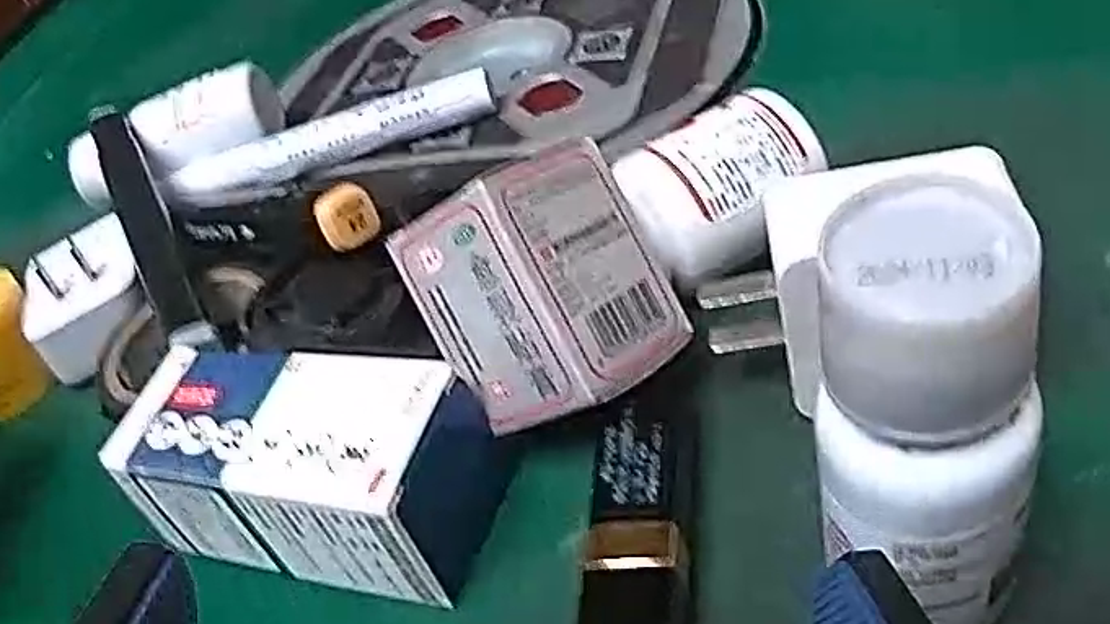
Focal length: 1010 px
[request] Which way along the image's horizontal axis does the black lipstick tube at 638,572 need to go to meet the blue-white box at 303,474? Reply with left or right.
[reply] left
[request] Compared to the black lipstick tube at 638,572, is the blue-white box at 303,474 down or up on screen?
[reply] up
[request] For grasp planning: is the width of the blue-white box at 303,474 more than 3 cm? Write 1 for yes and 0 for no.
[reply] 1
